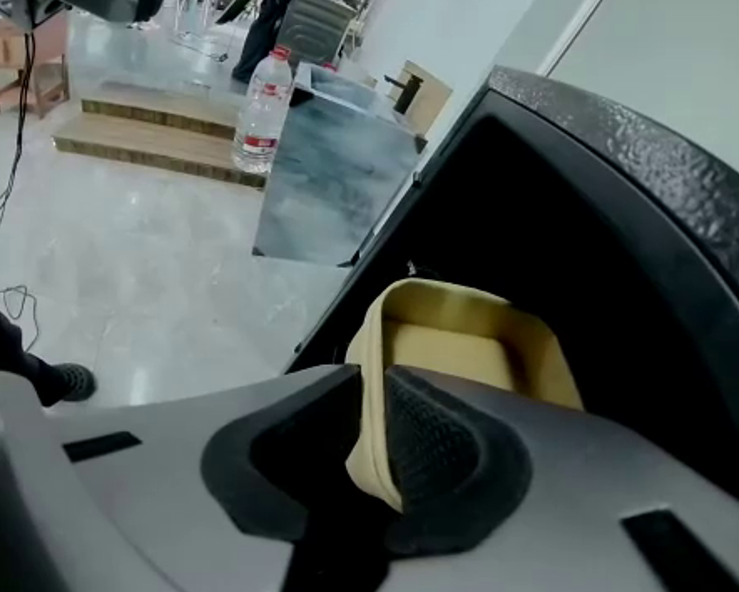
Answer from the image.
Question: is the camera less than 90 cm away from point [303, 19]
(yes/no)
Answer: No.

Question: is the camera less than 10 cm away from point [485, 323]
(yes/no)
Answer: No.

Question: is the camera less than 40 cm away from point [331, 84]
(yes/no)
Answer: No.

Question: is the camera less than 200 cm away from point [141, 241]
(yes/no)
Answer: Yes.

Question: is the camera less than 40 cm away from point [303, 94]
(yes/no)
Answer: No.

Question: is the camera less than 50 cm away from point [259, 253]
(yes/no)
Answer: No.

